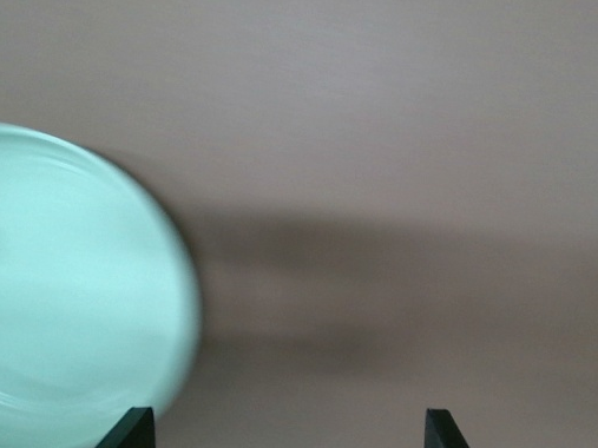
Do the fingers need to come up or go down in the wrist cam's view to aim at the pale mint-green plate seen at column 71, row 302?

up

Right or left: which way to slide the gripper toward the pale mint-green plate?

left

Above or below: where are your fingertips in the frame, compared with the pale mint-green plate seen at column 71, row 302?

below

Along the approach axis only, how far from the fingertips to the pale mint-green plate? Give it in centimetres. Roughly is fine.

12 cm

